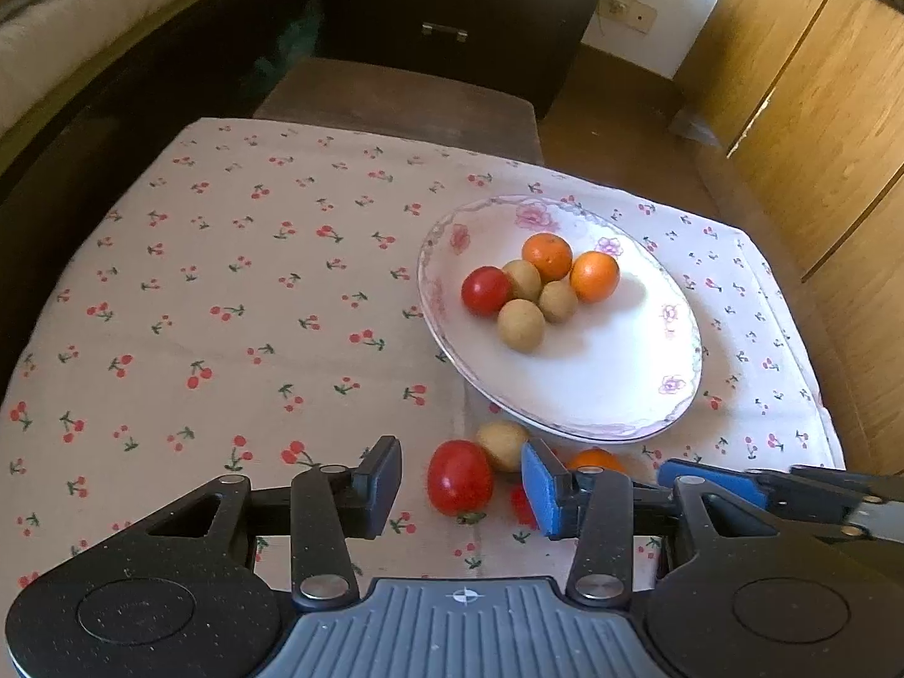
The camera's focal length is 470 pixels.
Query: Which side of the image, right or left, is nearer to the socket?
Result: right
Query: With only rightward moves allowed in the camera's view, which of the red tomato at pixel 460,478 or the socket should be moved to close the gap between them?
Result: the red tomato
Query: Hit the plate at pixel 616,373 sideways toward the farthest side edge of the frame. Which way is that, left or right?
Result: left
Query: If this picture were projected onto a screen, which side would the plate at pixel 616,373 be on for the audience in front: left or right?
Result: right
